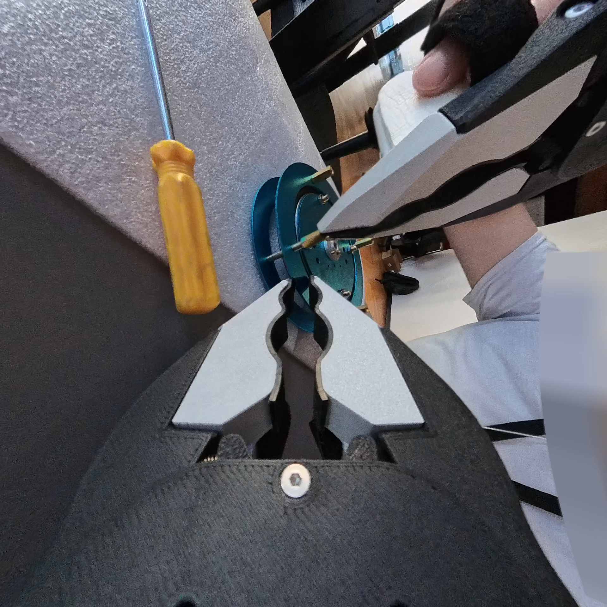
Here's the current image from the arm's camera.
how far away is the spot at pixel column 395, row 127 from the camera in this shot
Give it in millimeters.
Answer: 112 mm
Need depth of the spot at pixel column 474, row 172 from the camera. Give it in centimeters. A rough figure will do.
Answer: 12 cm
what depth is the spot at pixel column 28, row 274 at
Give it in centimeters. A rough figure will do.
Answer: 7 cm
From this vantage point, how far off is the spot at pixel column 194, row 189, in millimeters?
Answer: 102 mm
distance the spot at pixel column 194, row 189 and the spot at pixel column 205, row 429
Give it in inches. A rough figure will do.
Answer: 3 in
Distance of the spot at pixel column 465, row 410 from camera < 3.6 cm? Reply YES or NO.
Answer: NO
